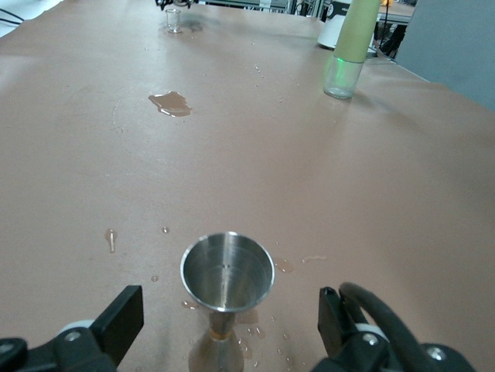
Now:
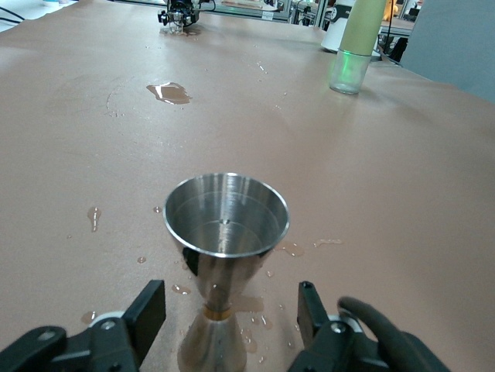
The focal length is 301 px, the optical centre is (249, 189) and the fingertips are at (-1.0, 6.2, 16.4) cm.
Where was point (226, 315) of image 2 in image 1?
[227, 335]
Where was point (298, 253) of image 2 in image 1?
[288, 268]
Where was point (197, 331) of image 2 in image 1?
[205, 345]
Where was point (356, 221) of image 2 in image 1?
[341, 236]
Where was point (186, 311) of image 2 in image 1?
[194, 323]
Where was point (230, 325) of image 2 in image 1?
[230, 341]
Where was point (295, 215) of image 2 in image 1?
[286, 232]
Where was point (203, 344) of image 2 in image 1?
[210, 355]
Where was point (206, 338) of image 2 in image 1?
[212, 351]
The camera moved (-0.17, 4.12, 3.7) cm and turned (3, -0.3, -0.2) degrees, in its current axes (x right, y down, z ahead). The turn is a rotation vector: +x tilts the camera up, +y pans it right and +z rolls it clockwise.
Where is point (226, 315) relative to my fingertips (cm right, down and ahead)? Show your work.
Match in image 1: (227, 335)
Lens distortion: small
Corrected for the turn = (227, 335) rotated by (-3, 0.3, 0.2) degrees = (227, 355)
Shift in y = 355 - 315 = 40 px
Pixels from centre = 355 - 189 = 166 px
Depth = (focal length * move down - pixels from centre * move ahead) / shift = (301 * 4.12 - 166 * 3.7) / 40 = (1240.12 - 614.2) / 40 = 625.92 / 40 = 15.6 cm
Right of the camera = (x - centre x) * depth / focal length = (226 - 249) * 15.6 / 301 = -1.2 cm
Down from the camera = (y - centre y) * depth / focal length = (315 - 189) * 15.6 / 301 = 6.5 cm
Offset = (right, down, depth) - fingertips = (-1.2, 6.5, 15.6) - (-1.0, 6.2, 16.4) = (-0.2, 0.3, -0.8) cm
If I closed now, would that point be between the fingertips? yes
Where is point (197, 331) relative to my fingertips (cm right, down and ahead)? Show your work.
Match in image 1: (205, 345)
Lens distortion: small
Corrected for the turn = (205, 345) rotated by (-3, 0.3, 0.2) degrees = (205, 365)
Shift in y = 365 - 331 = 34 px
Pixels from centre = 365 - 189 = 176 px
Depth = (focal length * move down - pixels from centre * move ahead) / shift = (301 * 4.12 - 176 * 3.7) / 34 = (1240.12 - 651.2) / 34 = 588.92 / 34 = 17.3 cm
Right of the camera = (x - centre x) * depth / focal length = (197 - 249) * 17.3 / 301 = -3.0 cm
Down from the camera = (y - centre y) * depth / focal length = (331 - 189) * 17.3 / 301 = 8.2 cm
Offset = (right, down, depth) - fingertips = (-3.0, 8.2, 17.3) - (-1.0, 6.2, 16.4) = (-2.0, 2.0, 0.9) cm
If I closed now, would that point be between the fingertips? no
